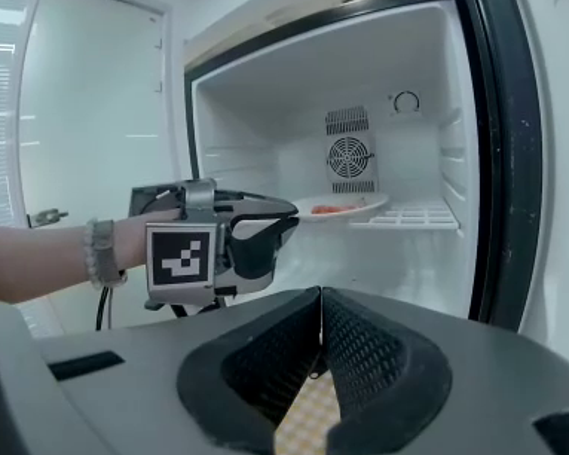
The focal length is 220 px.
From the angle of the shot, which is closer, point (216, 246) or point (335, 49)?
point (216, 246)

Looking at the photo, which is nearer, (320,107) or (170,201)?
(170,201)

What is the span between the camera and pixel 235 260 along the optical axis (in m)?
0.216

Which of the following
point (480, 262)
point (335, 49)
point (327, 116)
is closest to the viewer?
point (480, 262)

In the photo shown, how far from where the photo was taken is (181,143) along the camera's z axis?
1462 millimetres

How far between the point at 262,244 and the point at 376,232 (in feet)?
0.928

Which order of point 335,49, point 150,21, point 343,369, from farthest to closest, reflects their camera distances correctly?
1. point 150,21
2. point 335,49
3. point 343,369

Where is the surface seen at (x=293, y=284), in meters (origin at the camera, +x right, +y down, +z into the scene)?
(0.017, 0.123, 0.488)

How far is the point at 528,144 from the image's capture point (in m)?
0.089

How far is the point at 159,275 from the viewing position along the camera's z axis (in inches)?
6.70

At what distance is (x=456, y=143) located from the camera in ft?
0.605

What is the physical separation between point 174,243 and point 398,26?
0.966 feet

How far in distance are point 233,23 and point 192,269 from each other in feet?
5.725

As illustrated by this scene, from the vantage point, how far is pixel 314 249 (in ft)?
1.715

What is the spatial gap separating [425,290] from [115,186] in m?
1.516

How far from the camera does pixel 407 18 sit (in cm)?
14.1

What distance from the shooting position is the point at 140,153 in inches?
50.09

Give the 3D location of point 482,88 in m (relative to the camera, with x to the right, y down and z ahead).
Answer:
(0.163, -0.111, 0.119)

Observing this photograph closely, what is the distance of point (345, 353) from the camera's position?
0.092 m

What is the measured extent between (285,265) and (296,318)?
45.0 cm

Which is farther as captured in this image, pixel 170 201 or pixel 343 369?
pixel 170 201

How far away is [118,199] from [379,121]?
4.670 feet

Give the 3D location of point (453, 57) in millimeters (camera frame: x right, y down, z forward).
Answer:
(155, -155, 133)
